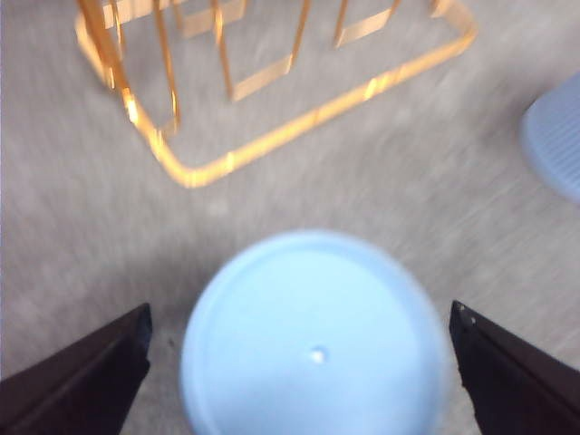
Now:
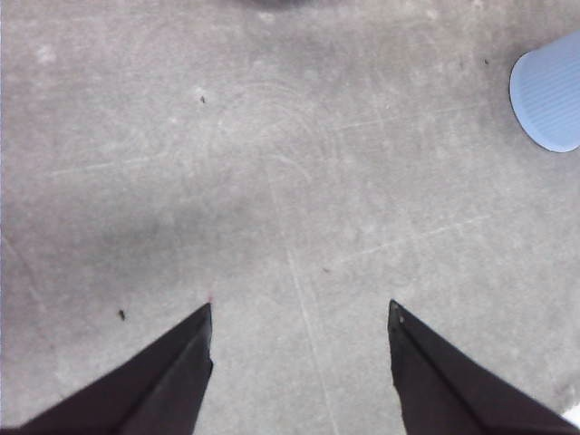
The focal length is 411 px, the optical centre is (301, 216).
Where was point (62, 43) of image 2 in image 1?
out of view
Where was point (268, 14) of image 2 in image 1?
[219, 201]
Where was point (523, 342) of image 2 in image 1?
out of view
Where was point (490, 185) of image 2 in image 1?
[565, 285]
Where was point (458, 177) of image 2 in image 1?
[519, 294]
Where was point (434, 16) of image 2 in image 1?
[407, 114]
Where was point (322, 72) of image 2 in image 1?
hidden
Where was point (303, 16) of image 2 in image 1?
[259, 185]
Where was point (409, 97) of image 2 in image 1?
[416, 221]
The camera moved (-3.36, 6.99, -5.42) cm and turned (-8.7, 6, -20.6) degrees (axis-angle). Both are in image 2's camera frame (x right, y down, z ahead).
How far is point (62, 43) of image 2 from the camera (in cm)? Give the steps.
In image 1: out of view, so can't triangulate
Estimated depth ≈ 22.1 cm
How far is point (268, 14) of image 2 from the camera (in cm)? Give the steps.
In image 1: (219, 201)
Lens distortion: small
With the camera's turn undone = (219, 201) rotated by (8.7, -6, 20.6) degrees = (194, 100)
Parallax in y = 100 − 14 = 86 px
Pixels from centre = 100 − 216 = -116 px
Depth = (focal length × move down − pixels from centre × move ahead) / parallax = (411 × 6.99 − (-116) × (-5.42)) / 86 = (2872.89 − 628.72) / 86 = 2244.17 / 86 = 26.1 cm
